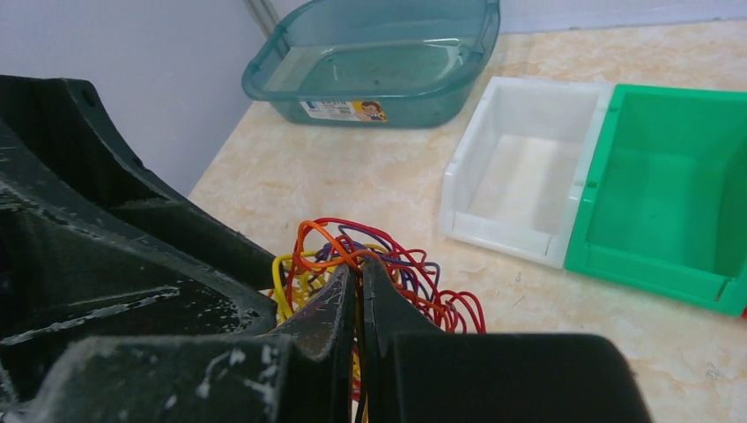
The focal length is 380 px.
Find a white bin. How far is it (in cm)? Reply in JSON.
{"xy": [517, 171], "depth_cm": 43.5}
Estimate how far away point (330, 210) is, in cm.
49.2
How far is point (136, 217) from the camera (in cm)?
15.7
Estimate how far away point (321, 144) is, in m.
0.569
